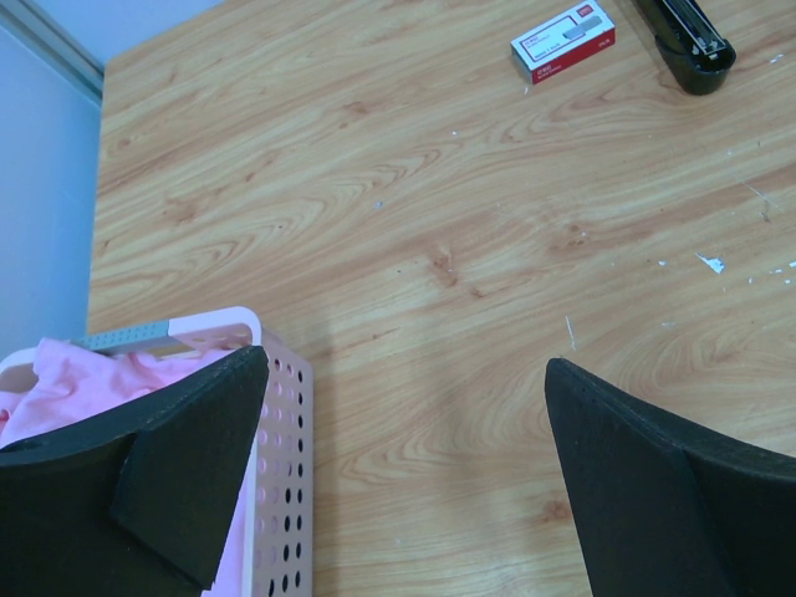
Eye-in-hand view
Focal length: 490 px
Sideways distance, fingertips to the pink basket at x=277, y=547? -> left: 6.7 centimeters
Sideways distance, fingertips to the red-and-white box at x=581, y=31? -> right: 12.7 centimeters
Would moving the gripper 20 centimeters in its pointing direction leave it still before the red-and-white box? Answer yes or no. -> yes
